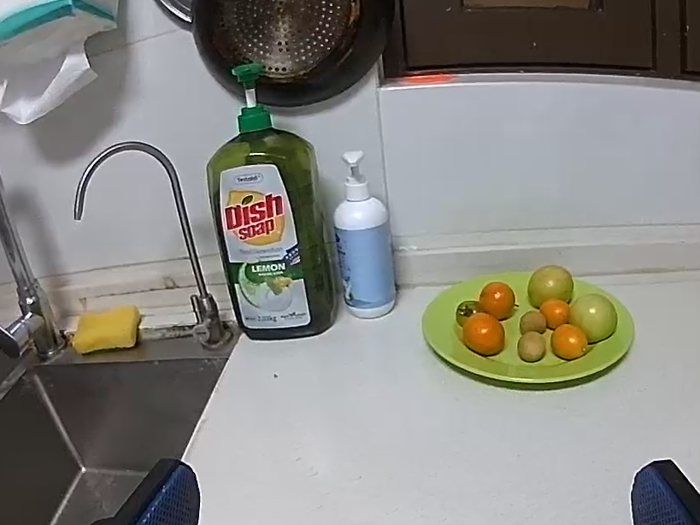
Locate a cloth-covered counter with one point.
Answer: This image doesn't seem to have a cloth-covered counter in it.
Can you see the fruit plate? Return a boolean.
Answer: True
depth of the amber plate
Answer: This image doesn't seem to have an amber plate in it.
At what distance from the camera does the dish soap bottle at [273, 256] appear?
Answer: 20.6 in.
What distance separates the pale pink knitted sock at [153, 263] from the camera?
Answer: I don't see a pale pink knitted sock.
